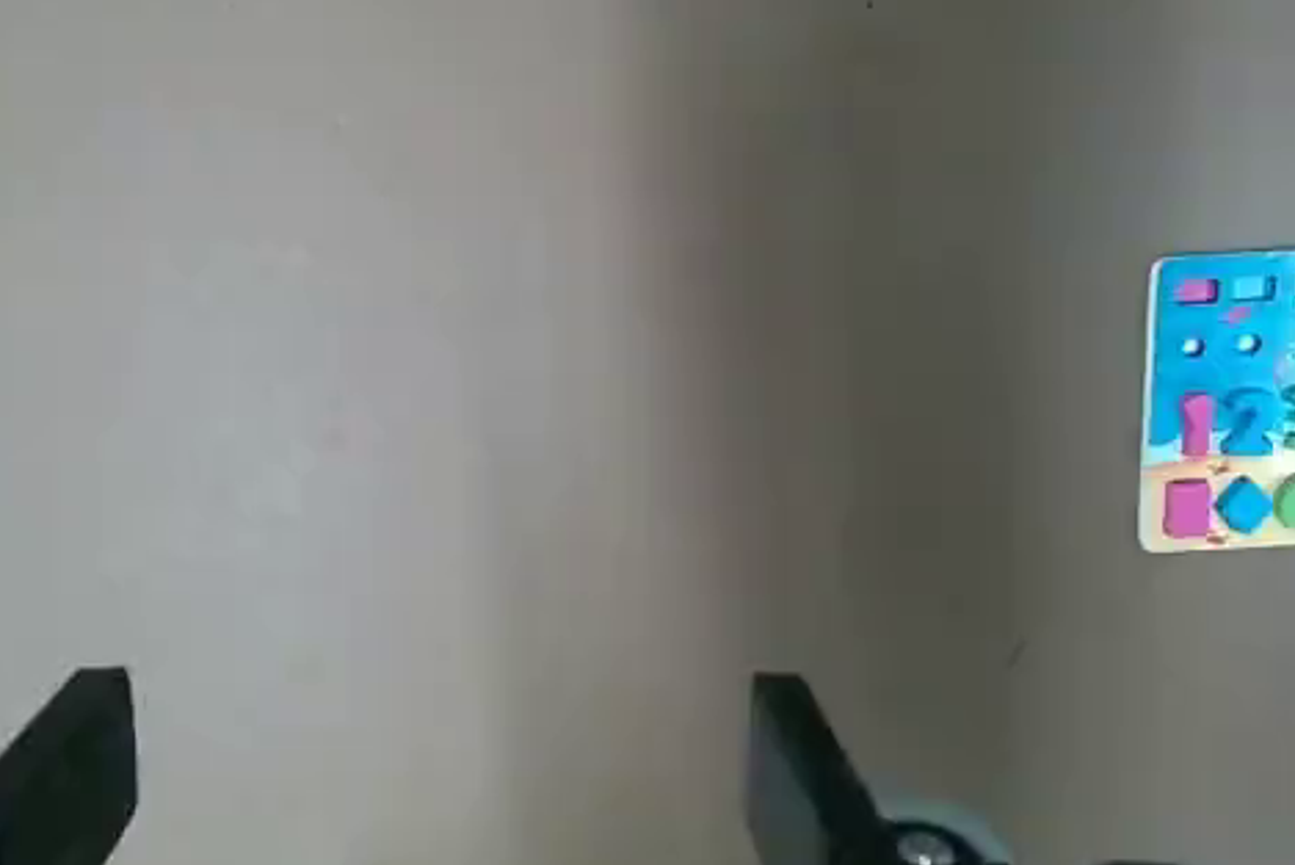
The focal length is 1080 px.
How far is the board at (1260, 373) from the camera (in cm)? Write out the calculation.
Actual span ≈ 17.5 cm
Endpoints: (1260, 252), (1260, 545)
Span in the image = 545 − 252 = 293 px
Depth = focal length × actual span ÷ span in the image = 1080 × 17.5 ÷ 293 = 64.5 cm
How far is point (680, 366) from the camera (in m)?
0.617
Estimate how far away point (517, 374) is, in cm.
61.8
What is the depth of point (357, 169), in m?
0.598
